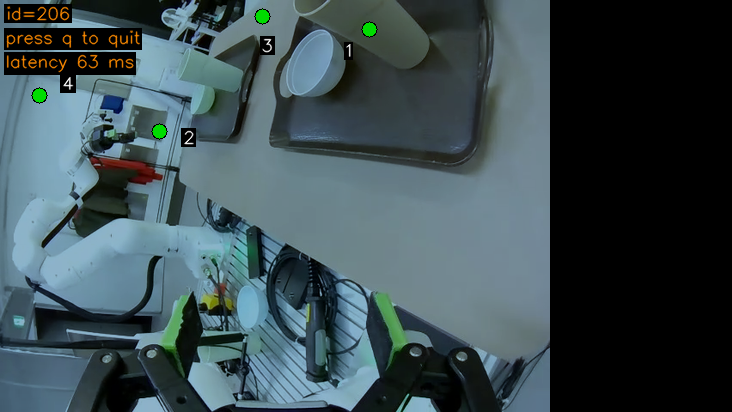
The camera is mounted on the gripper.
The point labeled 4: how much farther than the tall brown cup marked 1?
The gap is 2.83 m.
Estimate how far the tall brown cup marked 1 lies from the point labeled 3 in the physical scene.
It's about 0.59 m.
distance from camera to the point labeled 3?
Depth: 0.73 m.
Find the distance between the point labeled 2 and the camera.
Roughly 4.08 m from the viewpoint.
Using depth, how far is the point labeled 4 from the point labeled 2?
It comes to 1.89 m.
